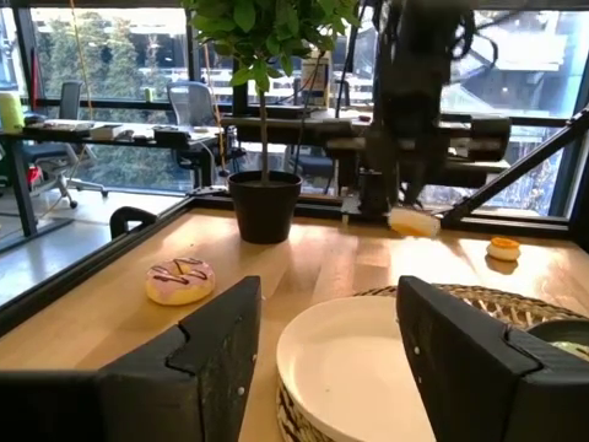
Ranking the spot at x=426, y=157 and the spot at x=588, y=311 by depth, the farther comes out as the spot at x=588, y=311.
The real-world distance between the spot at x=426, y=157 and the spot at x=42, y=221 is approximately 123.0 in.
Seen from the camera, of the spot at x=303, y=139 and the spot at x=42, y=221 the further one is the spot at x=42, y=221.
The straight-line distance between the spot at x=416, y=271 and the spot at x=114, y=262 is 15.9 in.
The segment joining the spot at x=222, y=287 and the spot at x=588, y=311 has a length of 16.6 in.
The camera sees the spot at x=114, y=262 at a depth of 20.8 in.
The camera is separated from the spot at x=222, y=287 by 18.6 in.
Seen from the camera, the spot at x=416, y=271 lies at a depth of 20.9 in.
